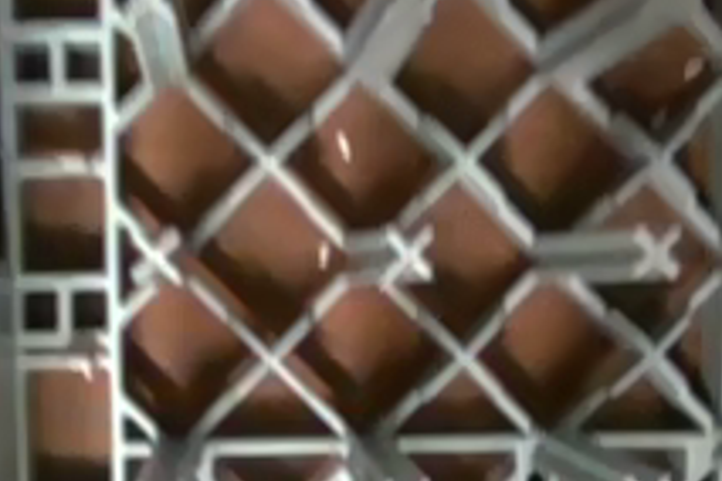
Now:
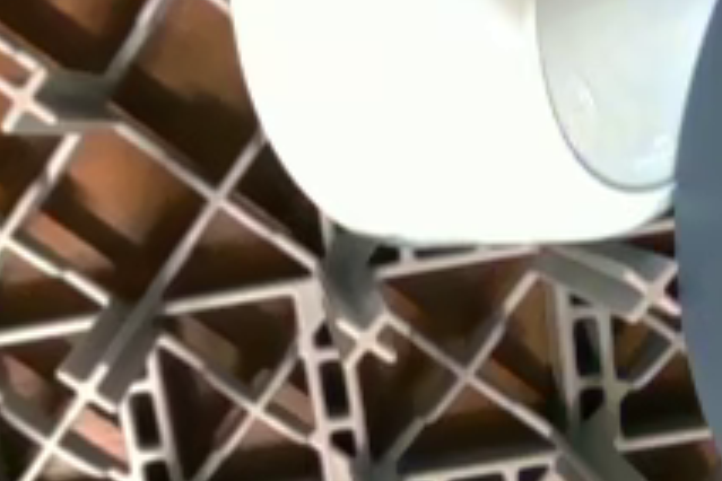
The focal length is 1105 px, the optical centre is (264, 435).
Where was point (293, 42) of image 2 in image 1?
out of view
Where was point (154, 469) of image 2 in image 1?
out of view
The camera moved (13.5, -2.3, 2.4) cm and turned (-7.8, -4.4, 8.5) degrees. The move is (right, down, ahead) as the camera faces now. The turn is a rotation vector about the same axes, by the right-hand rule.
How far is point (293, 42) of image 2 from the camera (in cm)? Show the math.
Match in image 1: out of view, so can't triangulate
Estimated depth ≈ 18.3 cm
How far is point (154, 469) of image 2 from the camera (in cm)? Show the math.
Match in image 1: out of view, so can't triangulate
Estimated depth ≈ 29.4 cm
